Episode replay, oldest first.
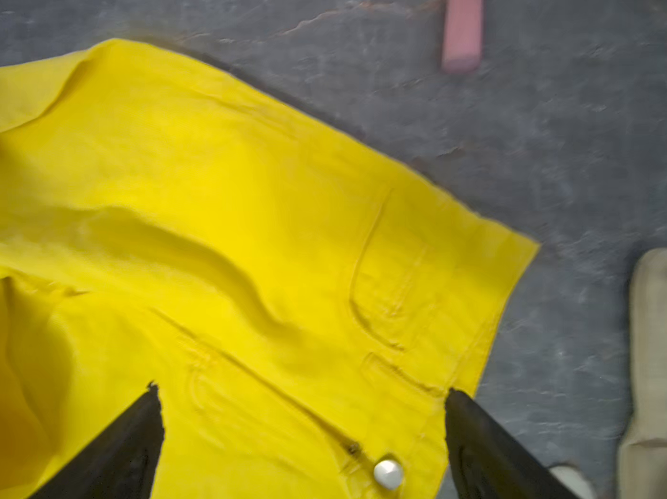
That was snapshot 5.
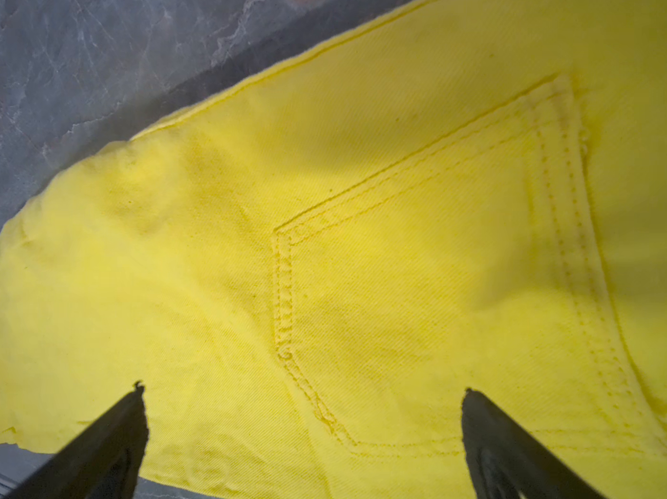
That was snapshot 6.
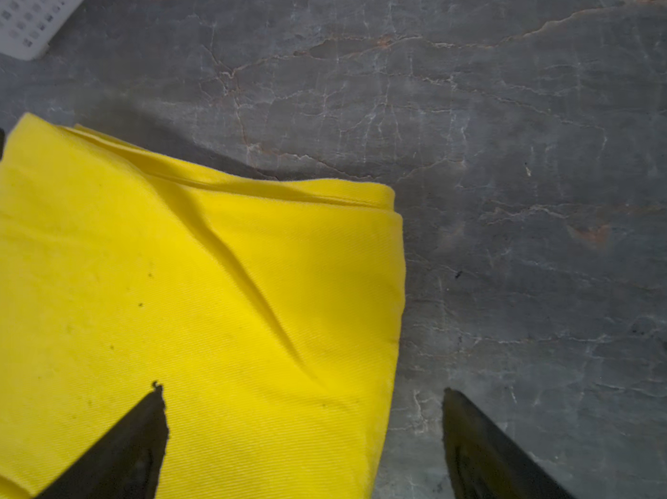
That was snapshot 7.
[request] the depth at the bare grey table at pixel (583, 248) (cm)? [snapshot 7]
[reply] 20
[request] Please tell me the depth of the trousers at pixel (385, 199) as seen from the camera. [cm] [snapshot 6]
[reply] 13
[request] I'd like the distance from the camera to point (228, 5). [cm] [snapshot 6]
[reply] 14
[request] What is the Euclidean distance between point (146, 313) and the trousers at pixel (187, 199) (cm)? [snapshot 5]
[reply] 9
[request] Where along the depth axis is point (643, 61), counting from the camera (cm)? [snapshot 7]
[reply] 21
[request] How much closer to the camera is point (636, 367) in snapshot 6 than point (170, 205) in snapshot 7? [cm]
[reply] 8
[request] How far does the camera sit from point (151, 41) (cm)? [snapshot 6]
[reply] 16
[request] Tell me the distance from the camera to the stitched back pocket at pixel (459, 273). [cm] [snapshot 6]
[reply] 13
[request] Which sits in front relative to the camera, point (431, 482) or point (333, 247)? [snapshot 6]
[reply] point (333, 247)
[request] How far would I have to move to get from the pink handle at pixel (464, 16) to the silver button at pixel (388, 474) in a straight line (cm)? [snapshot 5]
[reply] 30
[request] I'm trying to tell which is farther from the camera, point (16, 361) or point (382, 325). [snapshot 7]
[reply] point (16, 361)
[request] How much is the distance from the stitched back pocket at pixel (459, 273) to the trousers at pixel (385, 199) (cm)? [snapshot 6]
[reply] 4
